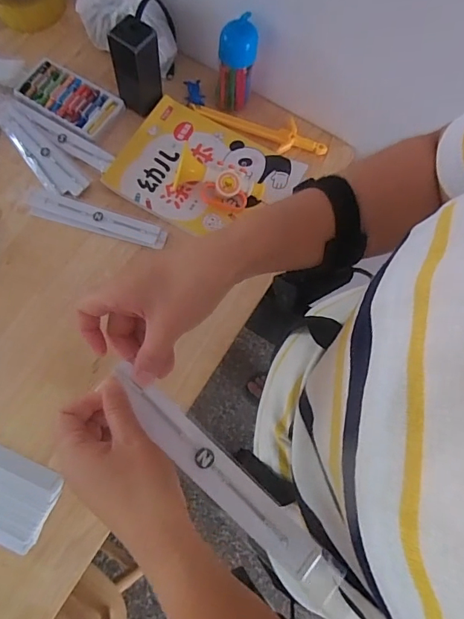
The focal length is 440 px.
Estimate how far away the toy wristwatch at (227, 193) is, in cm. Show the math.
Edges: (202, 192), (246, 193)
Real size ~ 6.3 cm
Size in the image = sqrt((246 - 202)**2 + (193 - 192)**2) = 44 px
Distance from the camera = focal length * real size / size in the image = 440 * 6.3 / 44 = 63.0 cm
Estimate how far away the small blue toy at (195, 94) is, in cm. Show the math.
Edges: (196, 79), (196, 105)
Real size ~ 4.2 cm
Size in the image = 105 - 79 = 26 px
Distance from the camera = focal length * real size / size in the image = 440 * 4.2 / 26 = 71.1 cm
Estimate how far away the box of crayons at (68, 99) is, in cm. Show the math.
Edges: (27, 75), (112, 122)
Real size ~ 15.4 cm
Size in the image = sqrt((112 - 27)**2 + (122 - 75)**2) = 97 px
Distance from the camera = focal length * real size / size in the image = 440 * 15.4 / 97 = 69.9 cm
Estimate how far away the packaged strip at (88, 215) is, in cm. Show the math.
Edges: (25, 199), (166, 240)
Real size ~ 21.5 cm
Size in the image = sqrt((166 - 25)**2 + (240 - 199)**2) = 147 px
Distance from the camera = focal length * real size / size in the image = 440 * 21.5 / 147 = 64.4 cm
